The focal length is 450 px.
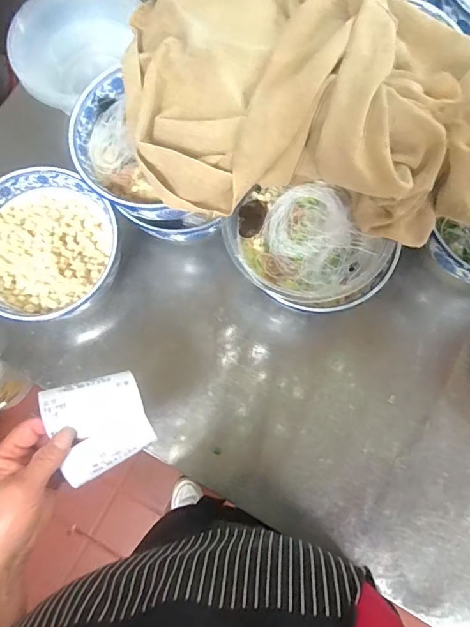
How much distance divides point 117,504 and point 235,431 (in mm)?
876

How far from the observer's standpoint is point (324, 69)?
40.6 cm

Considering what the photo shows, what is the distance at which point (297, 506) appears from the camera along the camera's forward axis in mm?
486

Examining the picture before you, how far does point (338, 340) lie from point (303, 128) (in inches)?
9.44

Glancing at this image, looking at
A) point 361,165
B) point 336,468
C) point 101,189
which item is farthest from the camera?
point 336,468

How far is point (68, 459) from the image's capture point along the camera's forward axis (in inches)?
14.38

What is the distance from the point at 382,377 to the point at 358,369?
0.094 feet

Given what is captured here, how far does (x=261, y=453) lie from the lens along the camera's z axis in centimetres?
50.2

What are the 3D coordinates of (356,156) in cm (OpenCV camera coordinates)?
(10.6, -13.7, 39.1)

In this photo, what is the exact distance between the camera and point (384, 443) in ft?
1.633

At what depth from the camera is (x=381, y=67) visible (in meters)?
0.394

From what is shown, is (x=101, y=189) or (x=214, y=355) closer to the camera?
(x=101, y=189)

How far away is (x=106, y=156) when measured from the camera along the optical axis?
1.509ft

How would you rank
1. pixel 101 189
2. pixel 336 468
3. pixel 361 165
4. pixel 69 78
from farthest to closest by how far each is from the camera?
pixel 69 78 > pixel 336 468 > pixel 101 189 > pixel 361 165

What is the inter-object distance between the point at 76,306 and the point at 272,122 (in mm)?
270

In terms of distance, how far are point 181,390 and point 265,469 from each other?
12.9cm

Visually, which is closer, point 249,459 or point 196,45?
point 196,45

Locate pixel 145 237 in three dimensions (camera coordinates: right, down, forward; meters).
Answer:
(-0.111, -0.094, 0.558)

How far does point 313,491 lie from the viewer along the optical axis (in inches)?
19.28

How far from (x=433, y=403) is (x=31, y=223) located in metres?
0.502

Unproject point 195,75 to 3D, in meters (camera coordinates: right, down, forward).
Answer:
(-0.040, -0.241, 0.453)

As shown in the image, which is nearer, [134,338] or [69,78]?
[134,338]

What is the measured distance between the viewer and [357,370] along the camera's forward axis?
0.516m
